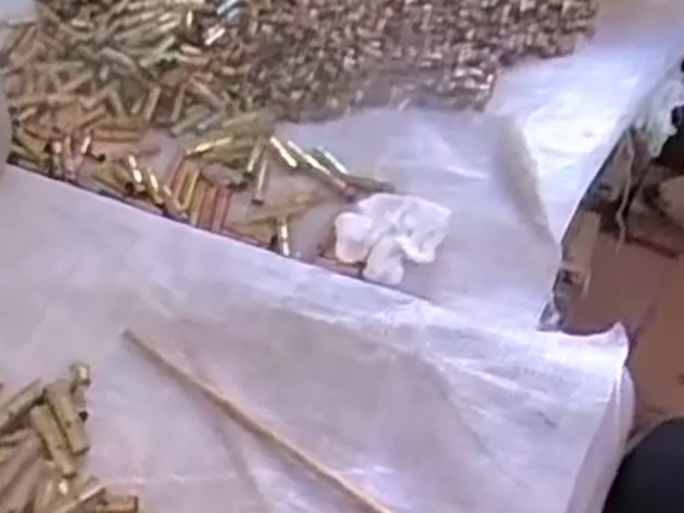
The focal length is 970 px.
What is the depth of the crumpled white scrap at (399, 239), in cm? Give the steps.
Edge pixels: (333, 228), (447, 228)
True span ≈ 7.2 cm
Span in the image = 447 - 333 = 114 px
Distance = focal length * true span / span in the image = 970 * 7.2 / 114 = 61.3 cm
